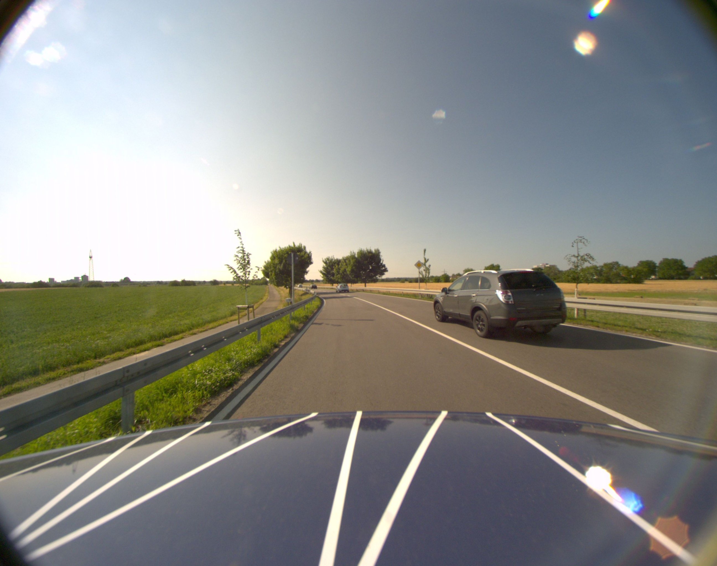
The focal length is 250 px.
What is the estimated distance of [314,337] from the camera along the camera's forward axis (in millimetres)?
8144

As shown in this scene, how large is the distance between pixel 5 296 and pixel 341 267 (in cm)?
7421

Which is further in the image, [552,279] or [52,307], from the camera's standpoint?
[52,307]

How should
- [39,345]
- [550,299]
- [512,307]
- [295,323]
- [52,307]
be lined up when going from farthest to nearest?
[52,307] > [39,345] > [295,323] > [512,307] > [550,299]

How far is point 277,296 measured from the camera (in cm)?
5614

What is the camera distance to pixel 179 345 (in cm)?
1487

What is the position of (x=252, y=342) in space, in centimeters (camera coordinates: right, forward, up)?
(-296, 693, -156)

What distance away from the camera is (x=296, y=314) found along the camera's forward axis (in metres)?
12.7

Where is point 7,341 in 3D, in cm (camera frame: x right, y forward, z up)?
(-1979, 1413, -314)

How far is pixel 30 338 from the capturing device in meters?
15.8

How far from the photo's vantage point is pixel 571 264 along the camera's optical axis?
36.6 feet

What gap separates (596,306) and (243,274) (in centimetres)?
1260

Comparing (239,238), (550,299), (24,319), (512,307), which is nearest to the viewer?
(550,299)

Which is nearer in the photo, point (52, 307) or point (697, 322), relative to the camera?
point (697, 322)

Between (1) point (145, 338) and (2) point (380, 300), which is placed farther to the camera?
(2) point (380, 300)

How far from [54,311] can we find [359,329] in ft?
145

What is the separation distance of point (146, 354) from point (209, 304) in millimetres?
28192

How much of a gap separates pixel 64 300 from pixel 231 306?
3844 cm

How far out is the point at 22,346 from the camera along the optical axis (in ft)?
42.7

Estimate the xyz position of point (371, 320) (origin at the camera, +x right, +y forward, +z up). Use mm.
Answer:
(499, 11090, -1540)

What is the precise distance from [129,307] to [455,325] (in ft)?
145

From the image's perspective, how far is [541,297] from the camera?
15.5 ft

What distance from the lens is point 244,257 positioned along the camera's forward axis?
11.9 metres
